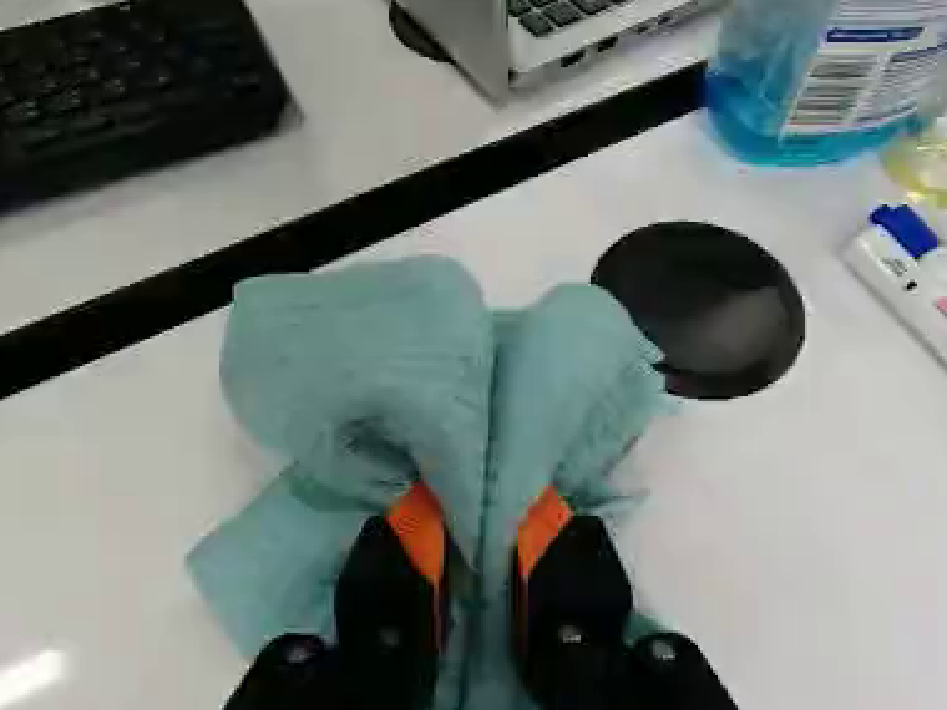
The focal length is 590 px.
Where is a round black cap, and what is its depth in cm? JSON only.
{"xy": [699, 287], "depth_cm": 25.3}
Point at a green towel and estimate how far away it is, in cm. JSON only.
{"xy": [377, 374], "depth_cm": 14.6}
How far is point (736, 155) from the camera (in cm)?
28.8
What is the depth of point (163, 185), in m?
0.279
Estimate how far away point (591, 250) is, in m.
0.266
